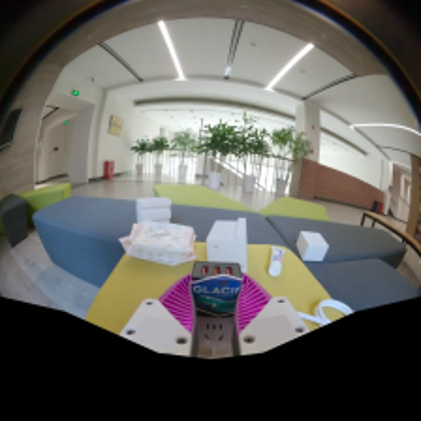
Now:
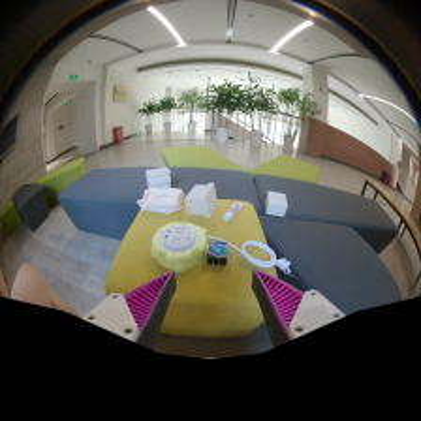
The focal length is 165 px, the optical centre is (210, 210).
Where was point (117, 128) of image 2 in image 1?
[108, 162]
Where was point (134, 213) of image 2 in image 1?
[117, 257]
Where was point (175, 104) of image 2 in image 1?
[168, 145]
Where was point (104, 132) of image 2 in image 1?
[95, 164]
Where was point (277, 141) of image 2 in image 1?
[267, 188]
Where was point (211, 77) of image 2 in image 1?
[204, 119]
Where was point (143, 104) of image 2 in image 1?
[136, 141]
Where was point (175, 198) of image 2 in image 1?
[186, 239]
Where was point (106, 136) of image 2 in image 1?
[96, 168]
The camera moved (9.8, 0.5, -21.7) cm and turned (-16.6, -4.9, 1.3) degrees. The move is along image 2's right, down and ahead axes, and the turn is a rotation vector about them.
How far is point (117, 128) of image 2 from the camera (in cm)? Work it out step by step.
Same point in image 1: (108, 162)
Lens distortion: too large to triangulate
Depth ~ 410.2 cm
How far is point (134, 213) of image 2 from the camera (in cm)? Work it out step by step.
Same point in image 1: (117, 257)
Lens distortion: too large to triangulate
Depth ~ 74.4 cm
